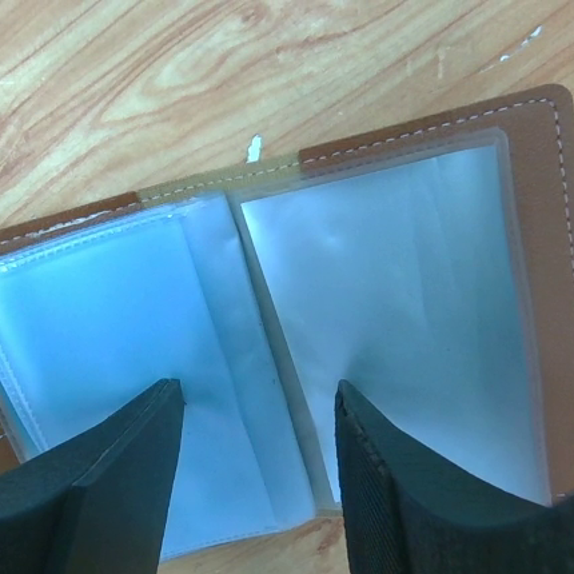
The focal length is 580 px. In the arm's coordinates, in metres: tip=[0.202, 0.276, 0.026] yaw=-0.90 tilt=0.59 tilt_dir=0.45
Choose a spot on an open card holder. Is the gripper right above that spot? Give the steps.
Open card holder: at (410, 295)
Where the gripper would land: (252, 392)
Error right in the image ≈ 0.037 m
Error up in the image ≈ 0.028 m
Image right, in the arm's axes = (cos(yaw), sin(yaw)) = (cos(-0.90), sin(-0.90)) = (0.622, -0.783)
Image up, in the arm's axes = (-sin(yaw), cos(yaw)) = (0.783, 0.622)
Move = error right × image right + error up × image up = 0.037 × (0.622, -0.783) + 0.028 × (0.783, 0.622) = (0.045, -0.012) m
New position = tip + move = (0.202, 0.276) + (0.045, -0.012) = (0.247, 0.264) m
Length of the move = √(0.045² + (-0.012)²) = 0.047 m
Lined up (within 0.02 m)? 0.047 ≥ 0.02, so no
